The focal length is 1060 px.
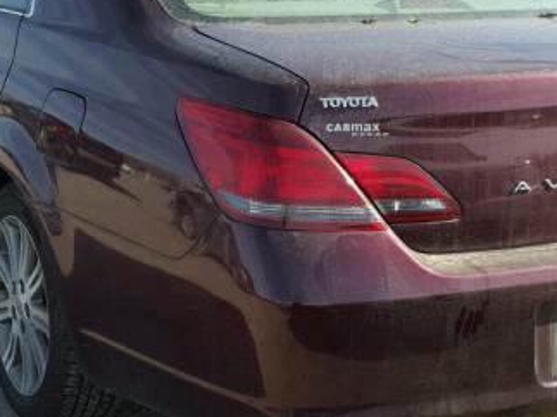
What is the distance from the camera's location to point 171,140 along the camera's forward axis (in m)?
2.43

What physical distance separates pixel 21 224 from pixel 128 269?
66 cm

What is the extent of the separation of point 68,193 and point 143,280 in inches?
15.6

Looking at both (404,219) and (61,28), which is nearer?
(404,219)

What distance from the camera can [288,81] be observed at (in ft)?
7.50

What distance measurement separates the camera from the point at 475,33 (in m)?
2.76

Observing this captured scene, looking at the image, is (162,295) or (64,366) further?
(64,366)

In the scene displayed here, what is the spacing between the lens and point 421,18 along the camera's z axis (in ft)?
9.69

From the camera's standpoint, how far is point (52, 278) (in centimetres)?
289

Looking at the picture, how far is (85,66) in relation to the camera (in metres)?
2.76

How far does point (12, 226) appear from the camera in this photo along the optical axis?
3.18 metres

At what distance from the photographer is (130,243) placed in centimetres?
256

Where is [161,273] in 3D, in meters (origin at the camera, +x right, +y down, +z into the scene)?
(-0.27, 0.15, 2.47)

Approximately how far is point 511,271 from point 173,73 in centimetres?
90

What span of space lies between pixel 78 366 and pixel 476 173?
1.26 metres

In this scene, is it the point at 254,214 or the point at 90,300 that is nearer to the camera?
the point at 254,214

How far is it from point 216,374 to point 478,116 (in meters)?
0.82

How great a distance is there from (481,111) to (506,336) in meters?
0.51

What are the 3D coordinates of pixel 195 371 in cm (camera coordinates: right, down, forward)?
(-19, 37, 244)

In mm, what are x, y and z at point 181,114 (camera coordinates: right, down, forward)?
(-220, -214, 2412)

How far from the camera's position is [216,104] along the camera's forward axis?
2341mm
